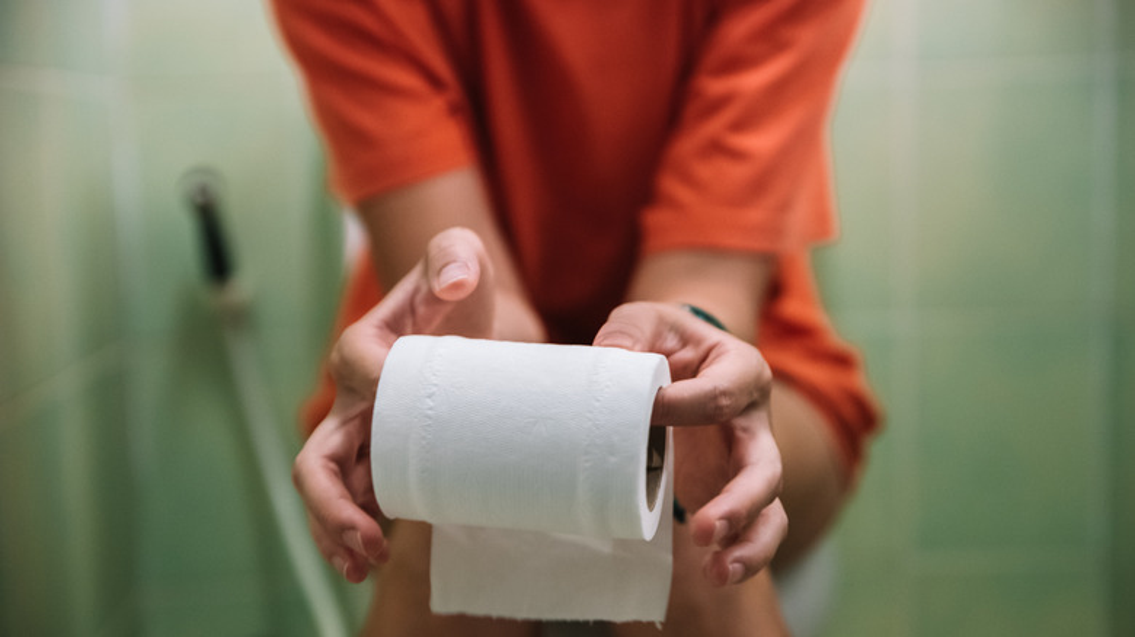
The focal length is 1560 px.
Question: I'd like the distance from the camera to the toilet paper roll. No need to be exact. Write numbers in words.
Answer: twenty-one inches

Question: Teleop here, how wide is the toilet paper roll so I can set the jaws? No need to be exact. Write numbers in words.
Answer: five inches

